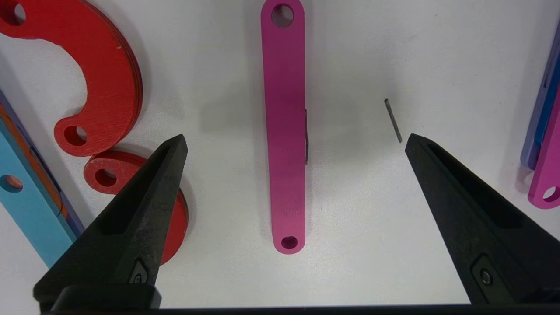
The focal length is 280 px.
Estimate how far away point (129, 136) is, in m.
0.135
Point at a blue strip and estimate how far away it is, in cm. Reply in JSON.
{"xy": [22, 197], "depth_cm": 13.1}
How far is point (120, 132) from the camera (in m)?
0.127
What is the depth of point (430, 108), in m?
0.137
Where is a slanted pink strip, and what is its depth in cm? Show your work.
Position in the image: (284, 127)
Endpoints: (266, 127), (305, 126)
Apparent size = sqrt((305 - 266)**2 + (127 - 126)**2) = 39 px
Actual size ~ 1.8 cm
Depth = focal length * actual size / apparent size = 280 * 1.8 / 39 = 12.9 cm
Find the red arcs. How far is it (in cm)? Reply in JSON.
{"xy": [110, 74], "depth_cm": 11.6}
